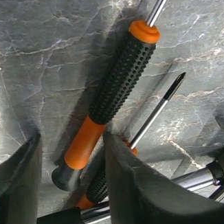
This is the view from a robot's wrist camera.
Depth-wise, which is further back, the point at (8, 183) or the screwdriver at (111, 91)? the screwdriver at (111, 91)
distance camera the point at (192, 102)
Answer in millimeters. 146 millimeters
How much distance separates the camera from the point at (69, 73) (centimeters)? 12.2 centimeters
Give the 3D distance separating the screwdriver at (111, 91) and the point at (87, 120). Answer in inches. 0.9 inches
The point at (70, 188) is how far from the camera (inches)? 6.3 inches
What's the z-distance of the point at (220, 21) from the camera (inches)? 4.6 inches
